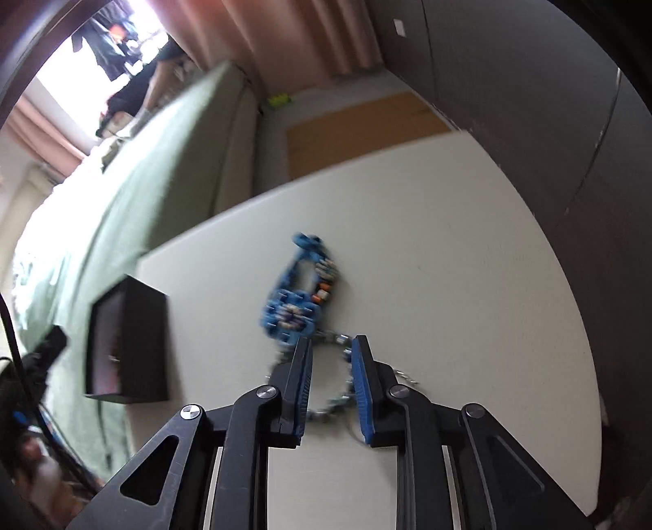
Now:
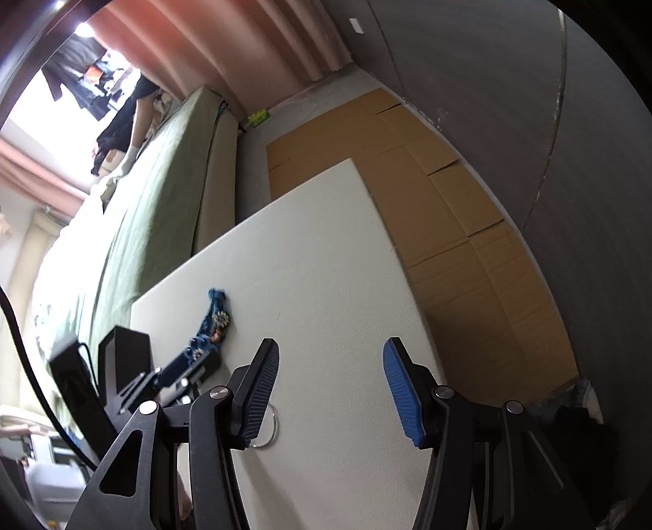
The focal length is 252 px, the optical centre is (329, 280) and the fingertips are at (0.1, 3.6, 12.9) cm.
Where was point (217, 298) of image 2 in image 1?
[314, 245]
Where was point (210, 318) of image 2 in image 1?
[296, 271]
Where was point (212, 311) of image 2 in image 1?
[304, 261]
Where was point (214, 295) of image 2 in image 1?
[306, 241]
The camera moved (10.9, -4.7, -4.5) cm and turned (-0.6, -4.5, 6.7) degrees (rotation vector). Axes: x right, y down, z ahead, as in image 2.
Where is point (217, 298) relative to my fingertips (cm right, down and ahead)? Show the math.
Same point in image 1: (314, 245)
Lens distortion: too large to triangulate
Depth by eye ≈ 23.5 cm
Right of the camera ≈ -11.3 cm
Down from the camera ≈ 1.8 cm
From the fingertips = (right, down, depth) − fingertips = (-11.3, 1.8, 23.5) − (0.1, 3.6, 12.9) = (-11.4, -1.8, 10.6) cm
If I closed now, would that point be between the fingertips? no
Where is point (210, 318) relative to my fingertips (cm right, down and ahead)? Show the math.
Same point in image 1: (296, 271)
Lens distortion: too large to triangulate
Depth by eye ≈ 23.2 cm
Right of the camera ≈ -12.1 cm
Down from the camera ≈ 3.8 cm
From the fingertips = (right, down, depth) − fingertips = (-12.1, 3.8, 23.2) − (0.1, 3.6, 12.9) = (-12.2, 0.2, 10.3) cm
If I closed now, would that point be between the fingertips? no
